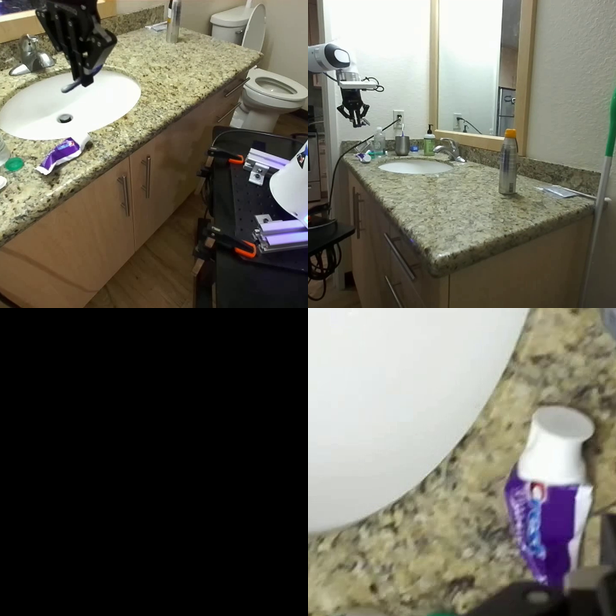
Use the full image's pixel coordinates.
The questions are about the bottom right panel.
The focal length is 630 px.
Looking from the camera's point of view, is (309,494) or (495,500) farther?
(309,494)

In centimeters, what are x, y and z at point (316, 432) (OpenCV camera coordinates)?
(-8.5, -1.7, 39.1)

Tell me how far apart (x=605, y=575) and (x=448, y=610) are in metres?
0.270

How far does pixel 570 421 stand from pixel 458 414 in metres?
0.070

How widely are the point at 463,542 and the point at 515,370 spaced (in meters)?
0.106

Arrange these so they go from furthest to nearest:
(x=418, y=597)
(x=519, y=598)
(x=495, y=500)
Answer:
(x=418, y=597) → (x=495, y=500) → (x=519, y=598)

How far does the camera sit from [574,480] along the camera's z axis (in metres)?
0.312

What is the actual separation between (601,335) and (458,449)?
101 millimetres

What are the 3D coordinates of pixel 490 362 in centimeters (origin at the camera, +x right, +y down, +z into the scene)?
(1.6, -5.4, 34.2)

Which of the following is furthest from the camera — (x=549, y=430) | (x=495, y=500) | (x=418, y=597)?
(x=418, y=597)

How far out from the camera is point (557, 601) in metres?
0.118

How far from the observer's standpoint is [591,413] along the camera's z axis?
1.082 feet

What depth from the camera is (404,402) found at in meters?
0.366

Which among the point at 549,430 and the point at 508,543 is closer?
the point at 549,430

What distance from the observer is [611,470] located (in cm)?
33.2

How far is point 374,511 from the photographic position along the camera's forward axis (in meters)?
0.386

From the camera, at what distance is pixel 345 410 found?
0.380 m

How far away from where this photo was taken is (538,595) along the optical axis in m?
0.119

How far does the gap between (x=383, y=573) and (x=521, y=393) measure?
0.144 m

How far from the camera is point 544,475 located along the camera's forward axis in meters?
0.313

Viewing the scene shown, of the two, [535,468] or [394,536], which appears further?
[394,536]

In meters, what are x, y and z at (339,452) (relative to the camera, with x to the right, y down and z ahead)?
(-0.072, -0.005, 0.389)

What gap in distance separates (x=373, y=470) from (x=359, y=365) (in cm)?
6.1
